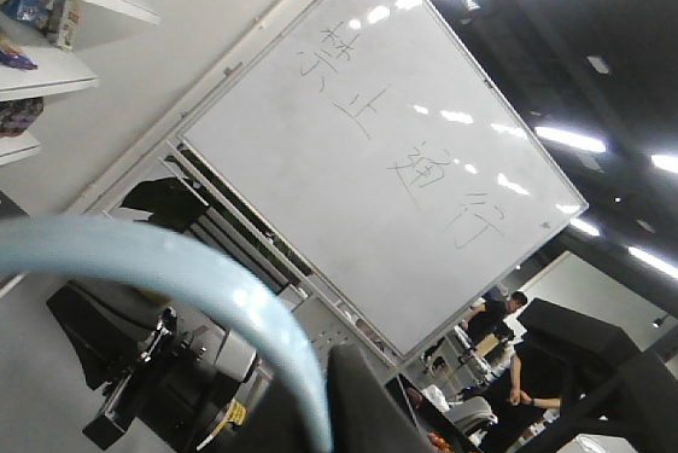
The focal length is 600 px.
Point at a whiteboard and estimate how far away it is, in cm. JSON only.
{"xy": [375, 155], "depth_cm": 202.0}
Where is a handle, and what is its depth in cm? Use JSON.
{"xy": [194, 276], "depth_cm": 7.6}
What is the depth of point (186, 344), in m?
0.446
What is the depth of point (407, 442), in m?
0.082
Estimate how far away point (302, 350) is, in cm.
9.5
